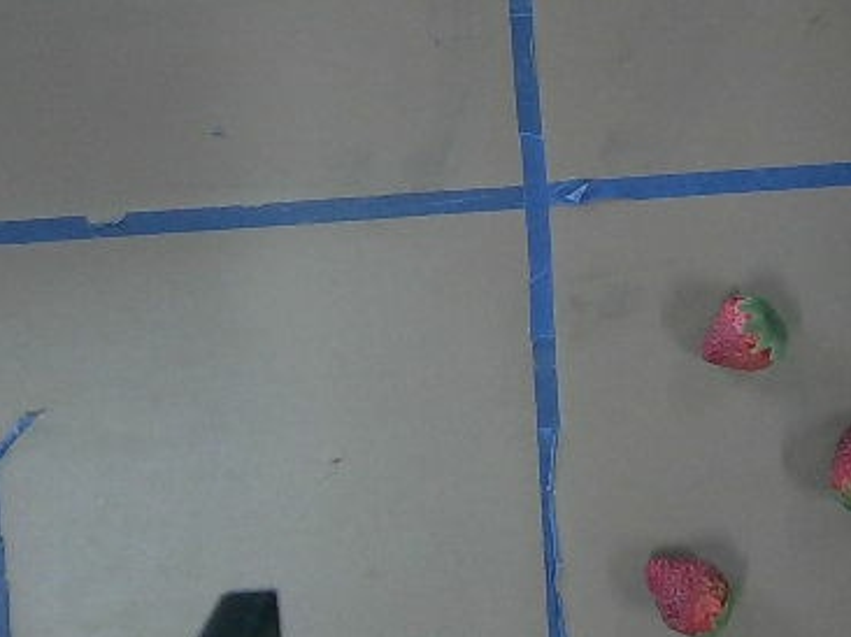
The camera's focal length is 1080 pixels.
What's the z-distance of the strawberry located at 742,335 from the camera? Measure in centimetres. Roughly 43.9 centimetres.
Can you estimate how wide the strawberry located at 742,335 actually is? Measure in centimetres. Approximately 3.2 centimetres.
